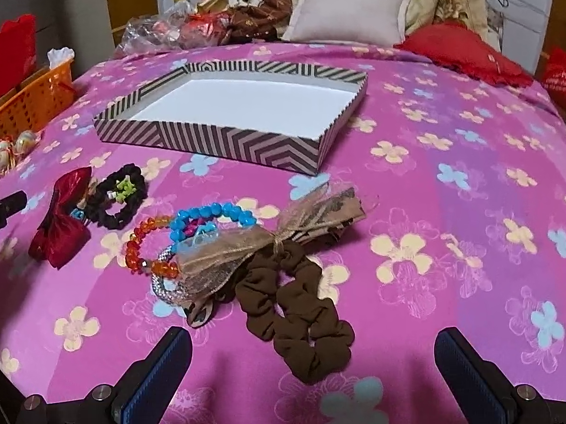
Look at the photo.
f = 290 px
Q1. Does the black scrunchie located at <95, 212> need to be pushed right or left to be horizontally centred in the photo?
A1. Right.

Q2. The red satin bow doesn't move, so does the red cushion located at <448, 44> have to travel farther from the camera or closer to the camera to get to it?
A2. Closer.

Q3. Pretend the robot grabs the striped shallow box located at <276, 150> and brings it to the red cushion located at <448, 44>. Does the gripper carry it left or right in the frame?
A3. Right.

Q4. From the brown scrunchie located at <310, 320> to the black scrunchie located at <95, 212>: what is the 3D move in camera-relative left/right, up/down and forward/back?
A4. Left 19.1 centimetres; up 6.9 centimetres; forward 6.0 centimetres.

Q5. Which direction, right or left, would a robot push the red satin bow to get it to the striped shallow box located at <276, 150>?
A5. Right.

